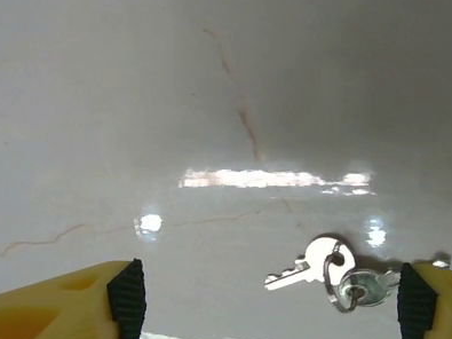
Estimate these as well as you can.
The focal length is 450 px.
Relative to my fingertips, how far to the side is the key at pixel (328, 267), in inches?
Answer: That's 0.6 in to the right.
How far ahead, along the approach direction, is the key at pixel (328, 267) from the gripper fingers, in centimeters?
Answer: The key at pixel (328, 267) is 2.7 cm ahead.
